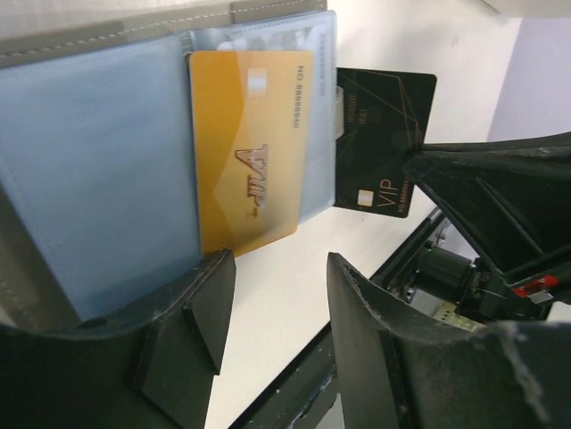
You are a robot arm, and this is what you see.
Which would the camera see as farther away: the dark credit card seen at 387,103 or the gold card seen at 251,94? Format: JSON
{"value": "dark credit card"}
